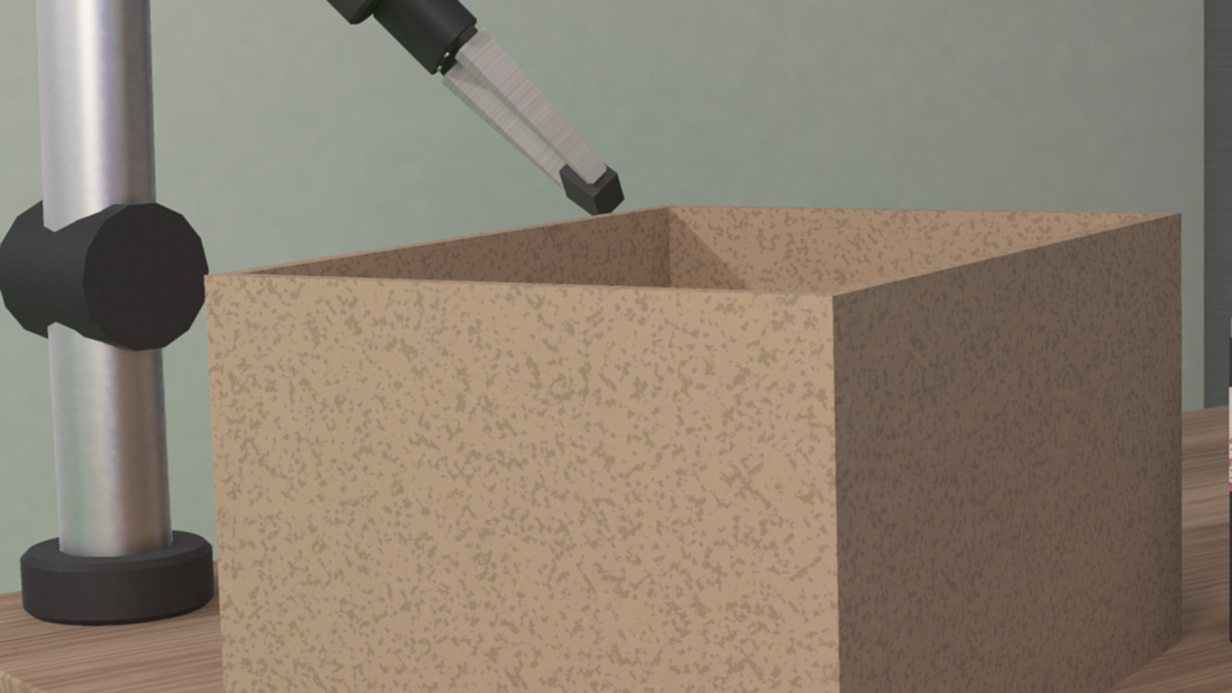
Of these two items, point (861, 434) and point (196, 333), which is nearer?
point (861, 434)

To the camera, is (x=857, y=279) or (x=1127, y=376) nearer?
(x=1127, y=376)

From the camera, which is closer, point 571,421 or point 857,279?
point 571,421

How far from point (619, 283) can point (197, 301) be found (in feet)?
0.792

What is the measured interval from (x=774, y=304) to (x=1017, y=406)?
19.4 cm

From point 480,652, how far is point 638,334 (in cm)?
15.7

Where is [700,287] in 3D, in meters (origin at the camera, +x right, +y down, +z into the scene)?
(0.046, -0.033, 1.474)

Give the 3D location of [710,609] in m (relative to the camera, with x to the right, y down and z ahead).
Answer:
(0.037, 0.103, 1.043)

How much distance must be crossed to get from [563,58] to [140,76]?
2891mm

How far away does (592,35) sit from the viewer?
4.362 metres

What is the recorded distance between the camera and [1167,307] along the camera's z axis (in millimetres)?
1328

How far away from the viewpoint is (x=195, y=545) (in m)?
1.510

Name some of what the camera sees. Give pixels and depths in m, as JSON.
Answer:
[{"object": "block", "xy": [595, 193], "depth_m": 1.726}]

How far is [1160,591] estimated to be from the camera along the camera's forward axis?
1.335 m

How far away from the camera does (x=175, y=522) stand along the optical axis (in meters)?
4.047

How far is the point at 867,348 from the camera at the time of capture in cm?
102.7

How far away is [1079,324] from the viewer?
1.223 meters

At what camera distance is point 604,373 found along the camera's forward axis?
3.459 feet
